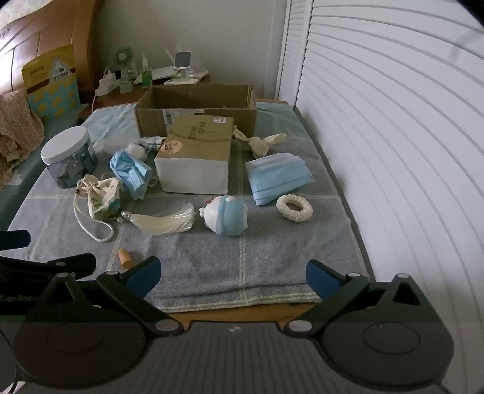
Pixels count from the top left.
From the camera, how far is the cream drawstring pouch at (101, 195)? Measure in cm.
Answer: 26.6 centimeters.
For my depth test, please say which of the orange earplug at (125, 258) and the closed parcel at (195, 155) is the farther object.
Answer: The closed parcel.
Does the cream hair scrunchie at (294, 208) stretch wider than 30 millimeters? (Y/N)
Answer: Y.
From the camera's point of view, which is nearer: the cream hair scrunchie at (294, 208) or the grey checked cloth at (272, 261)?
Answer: The grey checked cloth.
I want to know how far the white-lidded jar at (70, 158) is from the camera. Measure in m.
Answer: 0.278 meters.
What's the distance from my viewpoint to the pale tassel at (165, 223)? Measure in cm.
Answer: 25.8 centimeters.
